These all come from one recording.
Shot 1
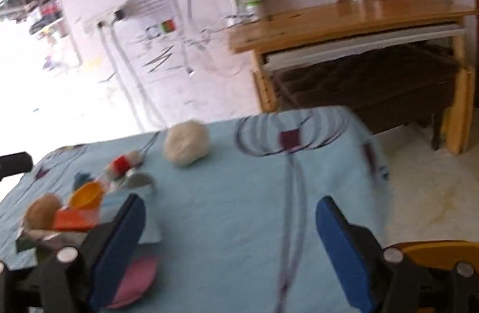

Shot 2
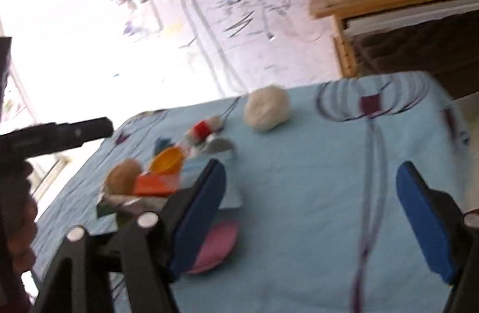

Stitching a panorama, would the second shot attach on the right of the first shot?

no

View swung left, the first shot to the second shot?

yes

